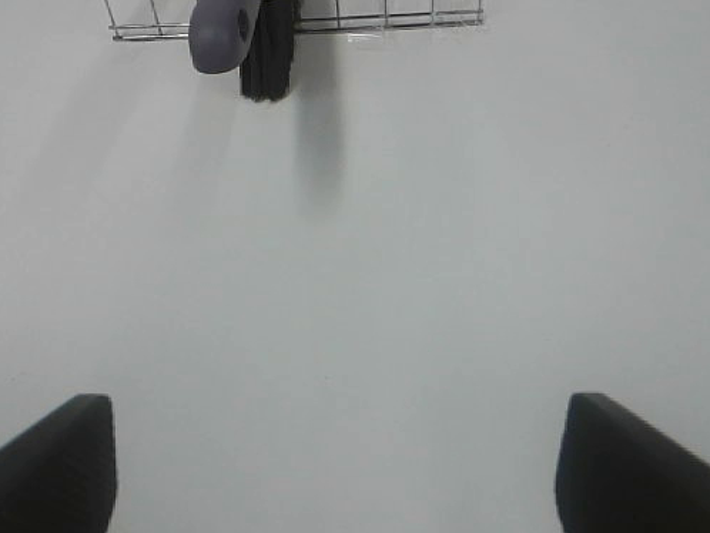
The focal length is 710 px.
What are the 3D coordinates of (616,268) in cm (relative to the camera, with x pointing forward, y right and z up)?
(40.9, 14.7, -0.1)

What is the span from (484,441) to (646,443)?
0.853ft

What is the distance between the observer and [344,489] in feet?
1.119

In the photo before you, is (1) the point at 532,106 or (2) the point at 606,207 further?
(1) the point at 532,106

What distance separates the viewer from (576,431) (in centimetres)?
11.5

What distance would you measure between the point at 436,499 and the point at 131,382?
0.561 ft

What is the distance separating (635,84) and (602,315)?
19.9 cm

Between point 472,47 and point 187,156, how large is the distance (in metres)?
0.229

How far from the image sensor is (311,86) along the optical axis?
0.526 meters

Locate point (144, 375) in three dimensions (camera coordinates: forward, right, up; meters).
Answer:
(0.384, -0.114, -0.059)

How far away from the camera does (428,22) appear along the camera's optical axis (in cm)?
56.5

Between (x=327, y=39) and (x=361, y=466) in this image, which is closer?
(x=361, y=466)

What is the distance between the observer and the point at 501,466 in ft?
1.126

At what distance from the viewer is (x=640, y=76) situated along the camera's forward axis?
0.507m

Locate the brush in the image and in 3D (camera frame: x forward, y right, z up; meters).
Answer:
(244,6), at (0.361, -0.056, 0.132)

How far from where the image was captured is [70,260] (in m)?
0.437

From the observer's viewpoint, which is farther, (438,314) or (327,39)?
(327,39)

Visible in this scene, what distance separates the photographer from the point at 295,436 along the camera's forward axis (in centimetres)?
35.8
